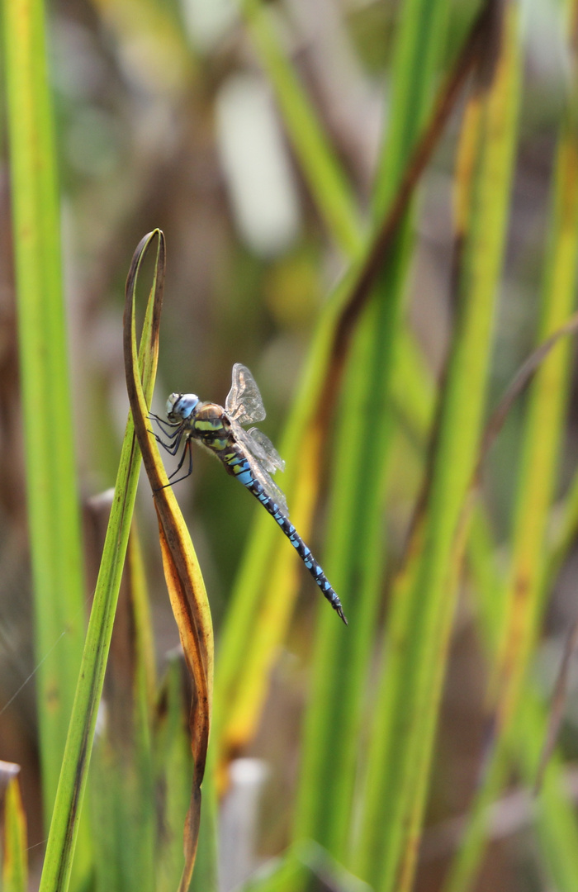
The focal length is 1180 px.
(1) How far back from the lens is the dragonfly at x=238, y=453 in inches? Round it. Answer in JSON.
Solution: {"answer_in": 10}
